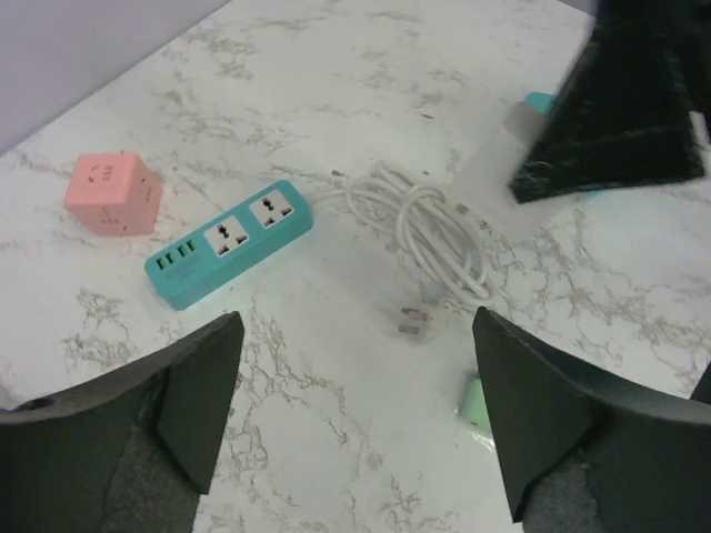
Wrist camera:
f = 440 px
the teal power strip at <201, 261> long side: 0.158 m
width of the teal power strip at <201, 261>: 0.056 m
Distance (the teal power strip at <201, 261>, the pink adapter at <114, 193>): 0.102 m
